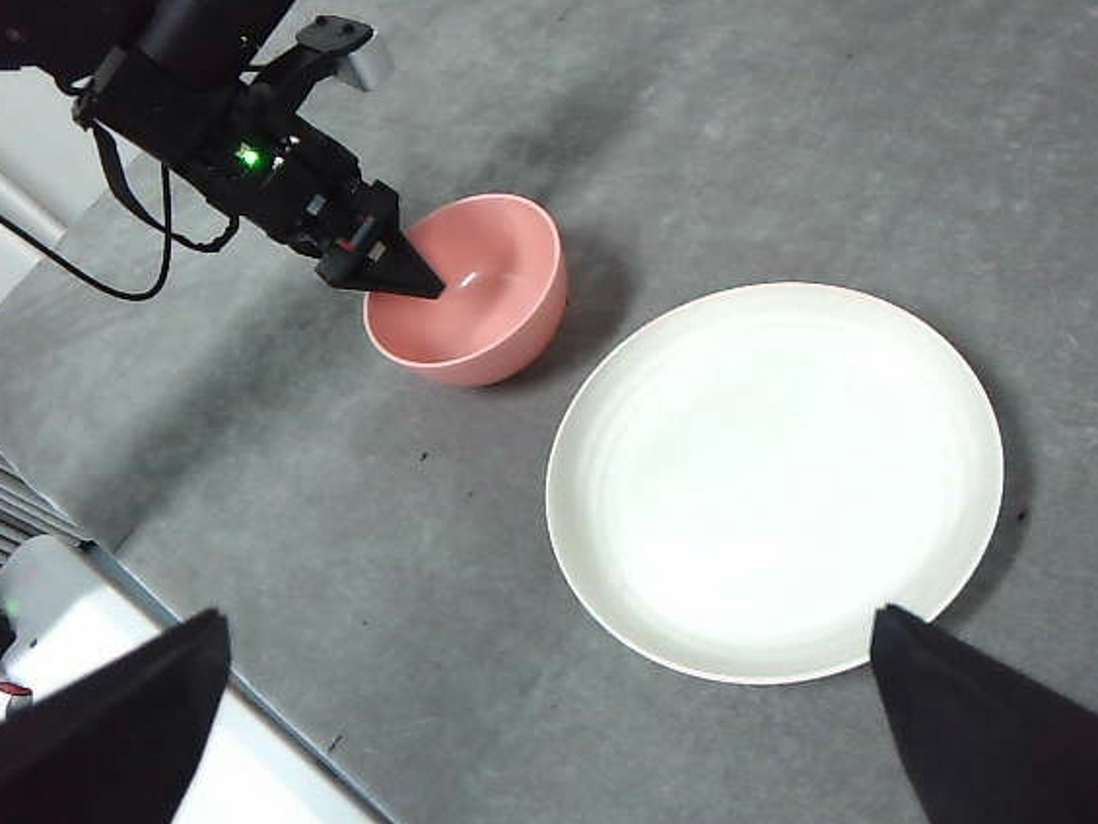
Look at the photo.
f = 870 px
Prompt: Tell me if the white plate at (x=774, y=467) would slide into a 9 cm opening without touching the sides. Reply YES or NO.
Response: NO

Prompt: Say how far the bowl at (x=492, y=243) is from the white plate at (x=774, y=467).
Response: Close to 22 cm.

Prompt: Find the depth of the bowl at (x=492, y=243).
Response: 53 cm from the camera.

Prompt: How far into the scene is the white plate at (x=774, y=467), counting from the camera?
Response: It's 41 cm away.

